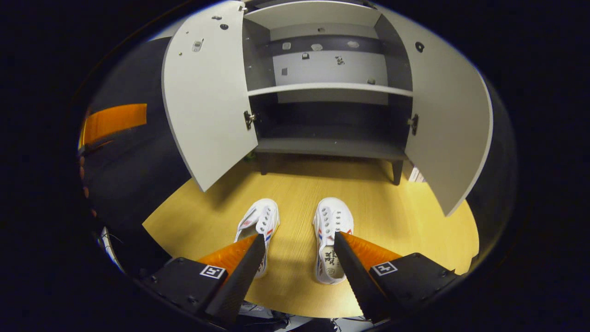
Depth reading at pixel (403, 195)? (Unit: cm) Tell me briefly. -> Looks like 36.8 cm.
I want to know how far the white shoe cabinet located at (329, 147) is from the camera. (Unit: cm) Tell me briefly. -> Roughly 40.2 cm.
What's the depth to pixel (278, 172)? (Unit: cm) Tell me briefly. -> That's 54.6 cm.
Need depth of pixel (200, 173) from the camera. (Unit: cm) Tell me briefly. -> It's roughly 25.6 cm from the lens.
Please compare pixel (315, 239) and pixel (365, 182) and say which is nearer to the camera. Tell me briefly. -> Pixel (315, 239).
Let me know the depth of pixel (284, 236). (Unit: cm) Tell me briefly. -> Roughly 31.4 cm from the viewpoint.
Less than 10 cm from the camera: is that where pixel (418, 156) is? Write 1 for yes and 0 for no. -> 0
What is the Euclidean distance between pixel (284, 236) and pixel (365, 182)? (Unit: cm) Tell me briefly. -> My estimate is 32.0 cm.
